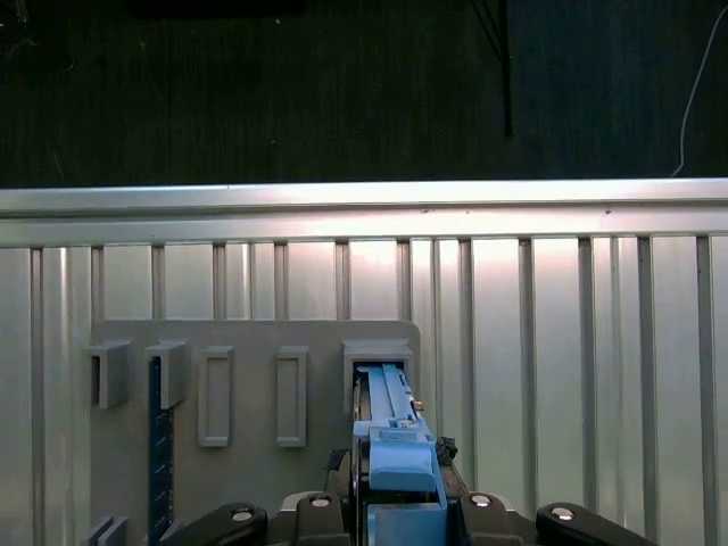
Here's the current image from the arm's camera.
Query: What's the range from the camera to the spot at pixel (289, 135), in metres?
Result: From the lens, the spot at pixel (289, 135) is about 1.115 m away.
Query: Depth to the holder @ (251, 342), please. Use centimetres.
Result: The holder @ (251, 342) sits 27.9 cm from the camera.
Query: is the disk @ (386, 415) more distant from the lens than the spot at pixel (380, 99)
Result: No.
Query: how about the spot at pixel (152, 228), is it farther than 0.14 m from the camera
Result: Yes.
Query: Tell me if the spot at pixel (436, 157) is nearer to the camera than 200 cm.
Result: Yes.
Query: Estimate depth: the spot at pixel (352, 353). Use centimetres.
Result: The spot at pixel (352, 353) is at a depth of 25.2 cm.
